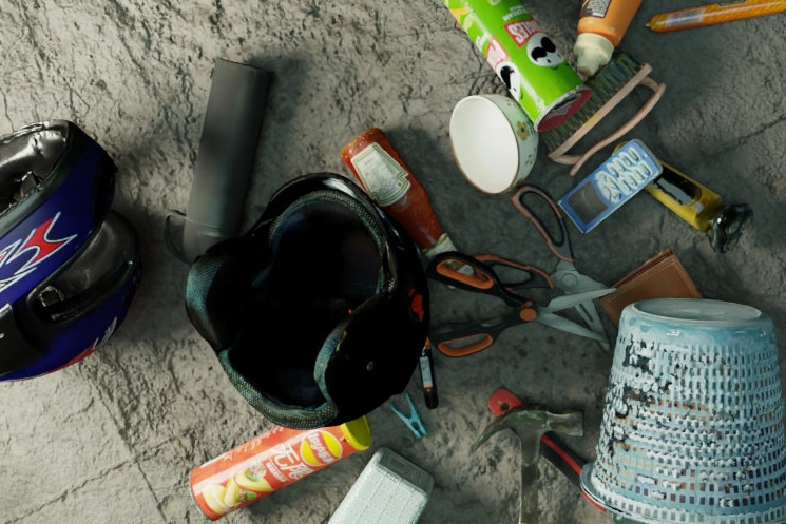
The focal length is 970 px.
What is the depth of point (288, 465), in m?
1.117
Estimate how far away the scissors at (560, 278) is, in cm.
111.6
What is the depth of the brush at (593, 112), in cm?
107.1
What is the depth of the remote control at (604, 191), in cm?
107.1
